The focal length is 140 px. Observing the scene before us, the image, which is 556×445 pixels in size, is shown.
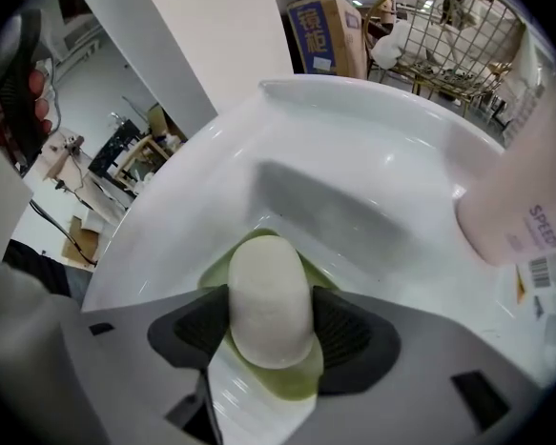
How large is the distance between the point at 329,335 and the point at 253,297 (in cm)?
5.0

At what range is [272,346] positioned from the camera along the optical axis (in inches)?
2.80

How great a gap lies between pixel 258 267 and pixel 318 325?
0.179 ft

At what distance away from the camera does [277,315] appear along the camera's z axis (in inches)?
3.08

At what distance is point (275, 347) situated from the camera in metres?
0.071

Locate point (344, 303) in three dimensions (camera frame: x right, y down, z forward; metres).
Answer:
(0.034, 0.041, 0.064)

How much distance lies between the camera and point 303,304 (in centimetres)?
8.3

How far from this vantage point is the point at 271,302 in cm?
8.0

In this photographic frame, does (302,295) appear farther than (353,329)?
Yes

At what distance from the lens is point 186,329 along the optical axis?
0.162ft

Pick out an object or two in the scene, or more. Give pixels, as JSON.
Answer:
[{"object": "pink bottle", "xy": [530, 199]}, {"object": "green soap dish", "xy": [303, 378]}]

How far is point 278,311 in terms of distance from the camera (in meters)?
0.079

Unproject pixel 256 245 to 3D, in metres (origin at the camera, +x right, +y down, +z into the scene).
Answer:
(-0.015, 0.016, 0.098)

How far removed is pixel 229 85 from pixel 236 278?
267 millimetres

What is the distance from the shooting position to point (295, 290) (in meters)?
0.084

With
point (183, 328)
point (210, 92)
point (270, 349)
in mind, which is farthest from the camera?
point (210, 92)

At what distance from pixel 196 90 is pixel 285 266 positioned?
0.852ft

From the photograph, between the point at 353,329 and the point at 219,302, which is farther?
the point at 219,302
